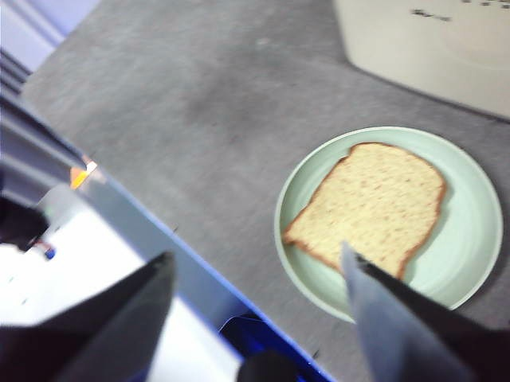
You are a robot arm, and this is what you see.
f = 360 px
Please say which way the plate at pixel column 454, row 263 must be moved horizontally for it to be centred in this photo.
left
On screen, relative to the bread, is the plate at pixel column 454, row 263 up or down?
down
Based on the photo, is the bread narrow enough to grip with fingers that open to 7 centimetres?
Nope
